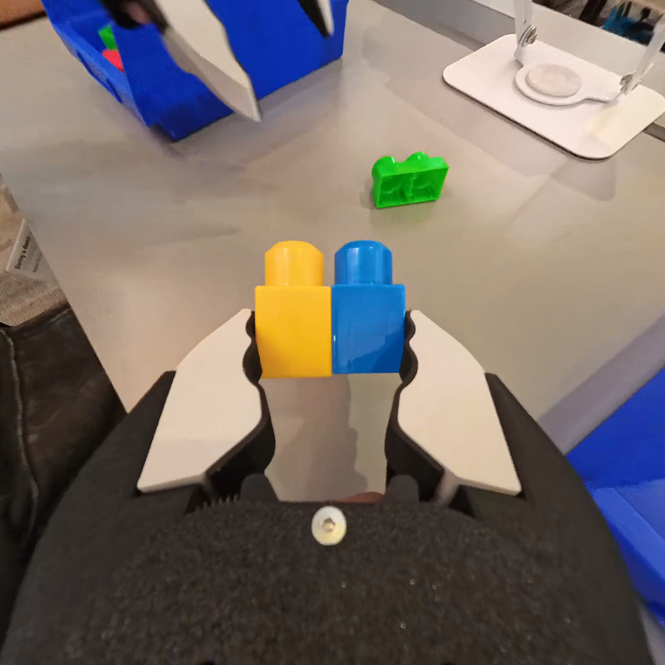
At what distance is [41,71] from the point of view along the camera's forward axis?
0.382 m

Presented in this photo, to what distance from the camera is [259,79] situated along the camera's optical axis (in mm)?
331

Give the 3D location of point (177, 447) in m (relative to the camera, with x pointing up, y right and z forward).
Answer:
(-0.027, -0.037, 0.066)

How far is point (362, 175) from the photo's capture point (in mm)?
295

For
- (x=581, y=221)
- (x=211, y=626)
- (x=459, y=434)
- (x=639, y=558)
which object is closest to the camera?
(x=211, y=626)

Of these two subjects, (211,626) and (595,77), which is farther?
(595,77)

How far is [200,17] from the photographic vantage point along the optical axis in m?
0.139

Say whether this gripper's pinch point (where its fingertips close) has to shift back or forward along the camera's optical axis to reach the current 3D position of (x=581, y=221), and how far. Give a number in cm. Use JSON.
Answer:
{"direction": "forward", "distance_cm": 12.1}

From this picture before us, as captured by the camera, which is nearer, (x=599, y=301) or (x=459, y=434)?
(x=459, y=434)

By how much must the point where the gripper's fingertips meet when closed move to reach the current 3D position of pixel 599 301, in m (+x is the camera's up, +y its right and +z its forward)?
(0.016, 0.221, 0.087)

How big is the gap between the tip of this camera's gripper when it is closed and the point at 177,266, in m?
0.183

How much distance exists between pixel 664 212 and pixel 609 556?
379mm

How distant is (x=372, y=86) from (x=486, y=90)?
0.141 m

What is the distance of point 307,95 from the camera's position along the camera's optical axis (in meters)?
0.352

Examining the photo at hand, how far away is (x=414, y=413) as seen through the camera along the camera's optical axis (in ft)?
0.247

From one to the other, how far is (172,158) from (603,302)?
441 mm

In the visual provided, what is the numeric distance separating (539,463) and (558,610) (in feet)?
0.095

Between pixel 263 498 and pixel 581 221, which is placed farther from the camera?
pixel 581 221

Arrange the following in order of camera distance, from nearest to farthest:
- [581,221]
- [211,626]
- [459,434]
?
[211,626] → [459,434] → [581,221]

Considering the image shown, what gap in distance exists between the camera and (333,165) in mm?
301

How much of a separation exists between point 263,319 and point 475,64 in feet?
1.576

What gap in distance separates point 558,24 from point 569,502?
66.7 centimetres

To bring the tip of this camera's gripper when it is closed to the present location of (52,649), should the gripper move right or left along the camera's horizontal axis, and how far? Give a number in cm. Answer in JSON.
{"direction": "left", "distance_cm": 3.8}

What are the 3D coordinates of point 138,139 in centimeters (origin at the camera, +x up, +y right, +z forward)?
(22.3, -22.5, 32.3)

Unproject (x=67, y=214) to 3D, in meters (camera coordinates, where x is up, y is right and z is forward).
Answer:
(0.118, -0.264, 0.278)

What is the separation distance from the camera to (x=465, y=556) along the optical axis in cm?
4.6

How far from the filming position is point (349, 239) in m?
0.262
